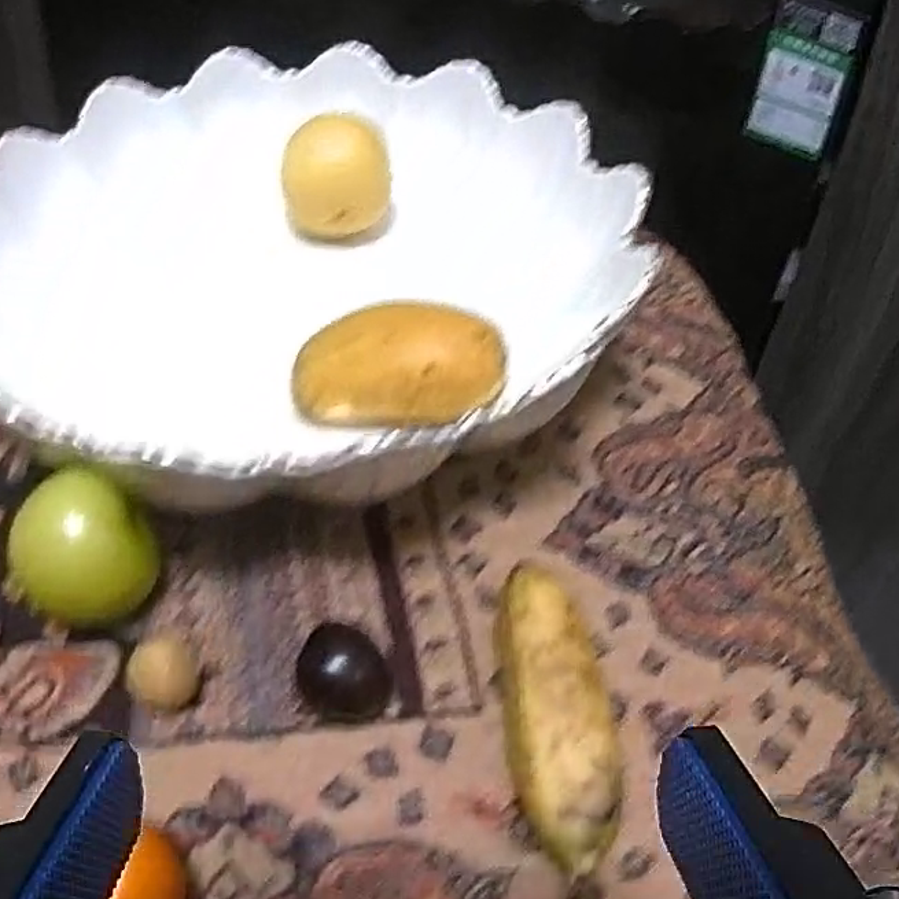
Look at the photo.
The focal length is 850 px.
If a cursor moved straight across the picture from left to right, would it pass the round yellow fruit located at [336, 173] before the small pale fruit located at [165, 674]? No
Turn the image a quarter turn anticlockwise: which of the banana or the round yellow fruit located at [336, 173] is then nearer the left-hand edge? The round yellow fruit
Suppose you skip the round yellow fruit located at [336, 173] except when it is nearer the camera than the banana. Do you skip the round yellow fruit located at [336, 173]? Yes
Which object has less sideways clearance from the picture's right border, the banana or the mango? The banana
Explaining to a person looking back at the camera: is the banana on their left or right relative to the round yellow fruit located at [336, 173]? Left
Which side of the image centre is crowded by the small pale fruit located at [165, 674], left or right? Left
